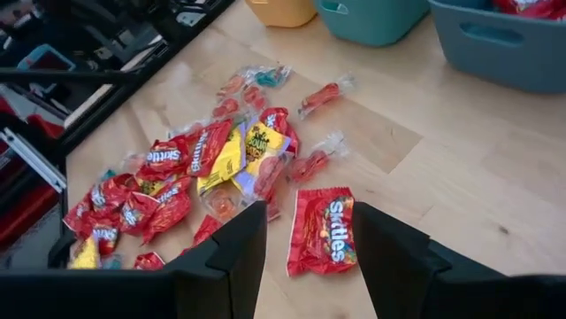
The distance separating the red packet at (323, 232) from the fingertips is 6 in.
